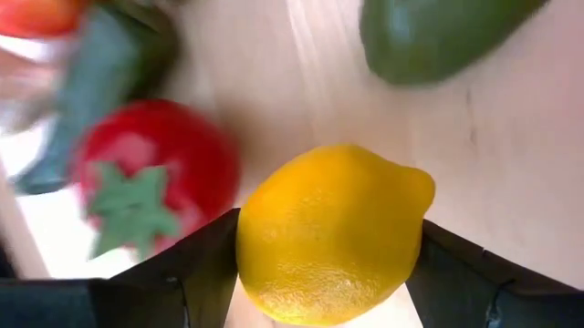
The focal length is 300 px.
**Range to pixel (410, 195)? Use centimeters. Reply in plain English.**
Pixel (410, 195) sits about 8.1 cm away.

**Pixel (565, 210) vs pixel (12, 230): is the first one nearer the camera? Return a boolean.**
true

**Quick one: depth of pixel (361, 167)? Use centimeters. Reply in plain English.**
Depth: 8.1 cm.

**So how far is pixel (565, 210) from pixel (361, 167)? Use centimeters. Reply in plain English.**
I get 12.7 cm.

